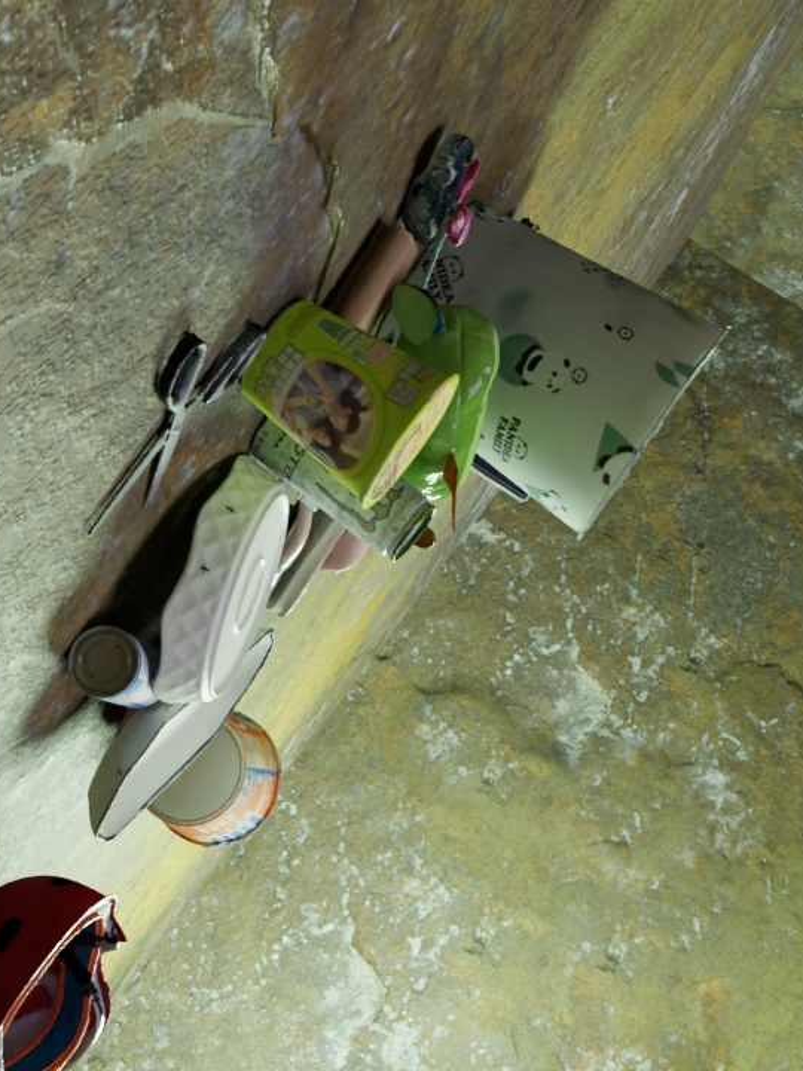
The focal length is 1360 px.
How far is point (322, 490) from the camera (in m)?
1.041
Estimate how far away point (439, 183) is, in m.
0.997
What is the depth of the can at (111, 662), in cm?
104.3
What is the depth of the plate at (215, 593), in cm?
107.2
